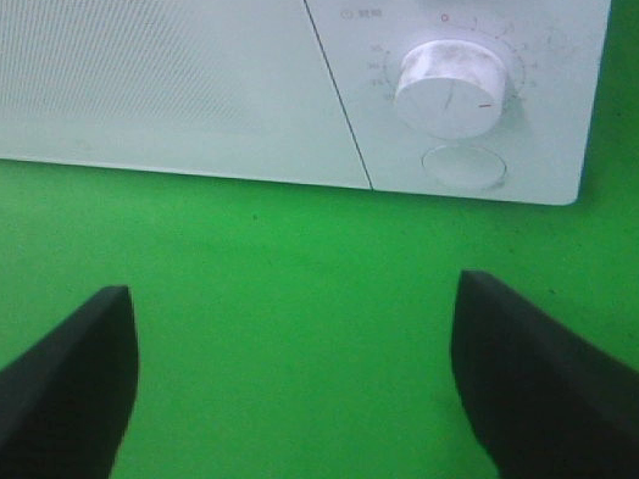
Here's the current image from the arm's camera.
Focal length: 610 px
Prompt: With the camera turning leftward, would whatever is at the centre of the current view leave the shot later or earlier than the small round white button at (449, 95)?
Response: later

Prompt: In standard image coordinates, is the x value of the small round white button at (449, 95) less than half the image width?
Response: no

